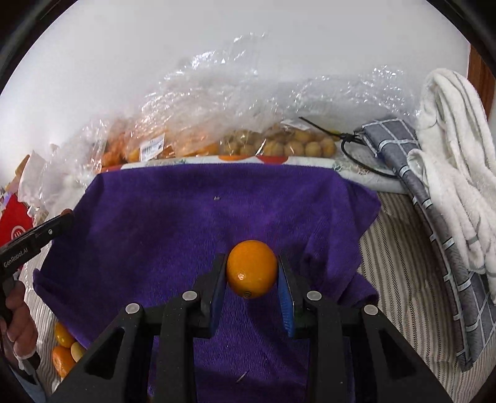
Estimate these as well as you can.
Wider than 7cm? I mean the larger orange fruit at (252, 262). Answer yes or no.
No.
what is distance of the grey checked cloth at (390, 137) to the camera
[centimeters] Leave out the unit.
16.9
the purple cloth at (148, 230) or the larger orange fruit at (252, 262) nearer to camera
larger orange fruit
